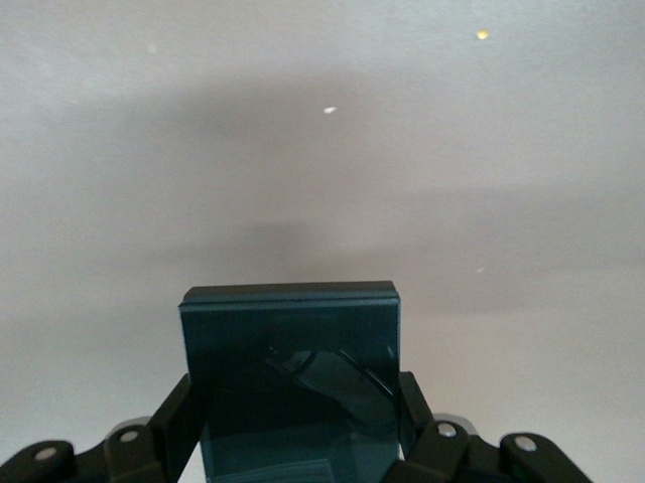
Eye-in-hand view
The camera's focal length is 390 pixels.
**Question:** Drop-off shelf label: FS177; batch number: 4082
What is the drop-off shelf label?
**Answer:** FS177

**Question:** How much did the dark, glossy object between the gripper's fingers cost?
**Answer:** Can't tell from the photo.

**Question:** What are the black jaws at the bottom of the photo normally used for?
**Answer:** Gripping and holding objects.

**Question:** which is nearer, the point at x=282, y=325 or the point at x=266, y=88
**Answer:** The point at x=282, y=325.

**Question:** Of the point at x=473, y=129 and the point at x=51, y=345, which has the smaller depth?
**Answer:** Should be the point at x=473, y=129.

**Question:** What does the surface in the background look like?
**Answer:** It is a plain, pale grey surface with soft shadows and a few small specks.

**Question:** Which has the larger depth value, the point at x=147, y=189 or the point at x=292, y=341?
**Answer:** The point at x=147, y=189 sits farther back.

